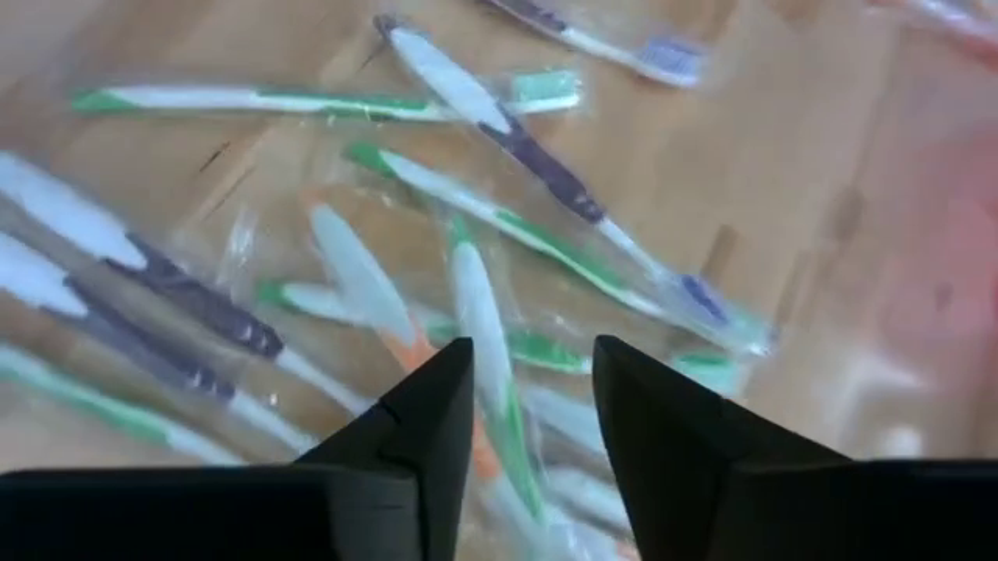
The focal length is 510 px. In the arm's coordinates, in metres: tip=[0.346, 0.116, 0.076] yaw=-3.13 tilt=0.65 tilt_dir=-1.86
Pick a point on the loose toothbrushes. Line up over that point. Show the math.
Loose toothbrushes: at (468, 312)
Going straight down, the gripper lands at: (483, 383)
Gap right in the picture ≈ -0.005 m
Gap up in the picture ≈ 0.025 m
Picture right, in the arm's axes = (cos(yaw), sin(yaw)) = (cos(-3.13), sin(-3.13)) = (-1.000, -0.012)
Picture up, in the arm's axes = (-sin(yaw), cos(yaw)) = (0.012, -1.000)
Move = gap right × picture right + gap up × picture up = -0.005 × (-1.000, -0.012) + 0.025 × (0.012, -1.000) = (0.005, -0.025) m
Target = tip + move = (0.346, 0.116) + (0.005, -0.025) = (0.351, 0.091) m
Distance to move = √(0.005² + (-0.025)²) = 0.025 m
Lined up before the move (within 0.02 m)? 0.025 ≥ 0.02, so no
